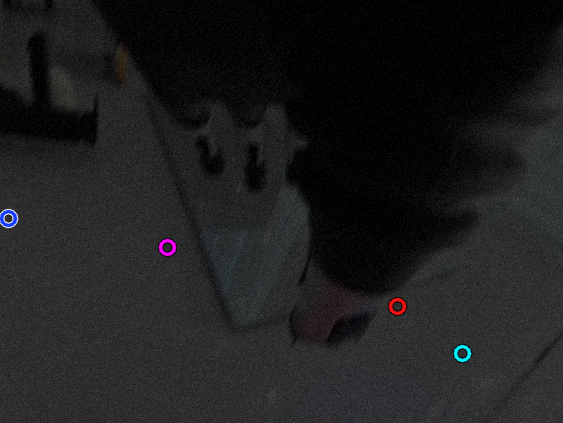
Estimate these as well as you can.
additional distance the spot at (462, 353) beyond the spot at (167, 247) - 8.0 cm
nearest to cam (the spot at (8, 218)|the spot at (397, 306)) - the spot at (8, 218)
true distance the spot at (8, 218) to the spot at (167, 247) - 17.2 cm
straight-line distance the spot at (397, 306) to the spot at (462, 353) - 12.7 cm
